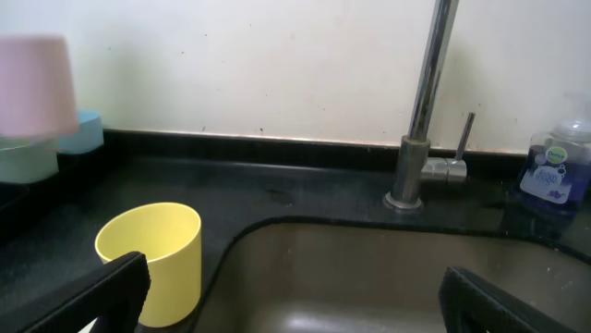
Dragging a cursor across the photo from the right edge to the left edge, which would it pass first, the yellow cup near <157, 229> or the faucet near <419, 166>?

the faucet

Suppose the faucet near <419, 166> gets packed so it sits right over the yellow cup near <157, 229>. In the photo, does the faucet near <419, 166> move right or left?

left

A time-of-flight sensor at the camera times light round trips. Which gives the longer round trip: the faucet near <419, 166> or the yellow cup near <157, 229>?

the faucet

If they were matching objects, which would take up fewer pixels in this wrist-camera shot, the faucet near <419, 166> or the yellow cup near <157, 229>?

the faucet

